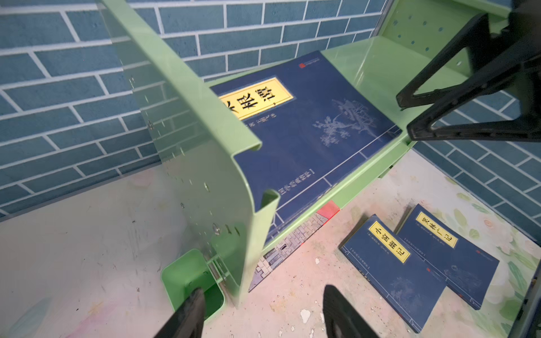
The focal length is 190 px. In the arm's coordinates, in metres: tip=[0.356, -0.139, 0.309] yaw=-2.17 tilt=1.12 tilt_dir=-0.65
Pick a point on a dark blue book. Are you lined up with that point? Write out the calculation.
Dark blue book: at (397, 272)
Going straight down, the gripper lands at: (241, 328)
Offset right in the picture ~ 0.323 m
Offset up in the picture ~ 0.087 m
Picture right, in the arm's axes = (cos(yaw), sin(yaw)) = (cos(-2.17), sin(-2.17)) = (-0.564, -0.826)
Picture up, in the arm's axes = (-sin(yaw), cos(yaw)) = (0.826, -0.564)
Move = offset right * picture right + offset up * picture up = 0.323 * (-0.564, -0.826) + 0.087 * (0.826, -0.564) = (-0.110, -0.316) m
New position = tip + move = (0.356, -0.139) + (-0.110, -0.316) = (0.246, -0.455) m
Distance to move = sqrt((-0.110)**2 + (-0.316)**2) = 0.335 m
Lined up (within 0.02 m)? 0.335 >= 0.02, so no
